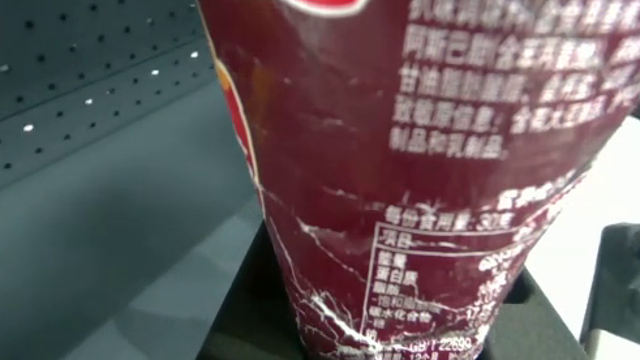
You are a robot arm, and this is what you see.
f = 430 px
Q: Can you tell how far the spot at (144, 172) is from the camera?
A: The camera is 0.380 m from the spot at (144, 172).
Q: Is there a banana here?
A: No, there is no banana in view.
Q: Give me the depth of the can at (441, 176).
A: About 0.043 m from the camera.
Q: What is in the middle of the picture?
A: A dark red container with white Chinese text
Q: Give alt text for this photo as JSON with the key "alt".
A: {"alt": "Close-up of a creased dark red container printed with white Chinese text and a nutrition table, with a grey perforated panel behind it."}
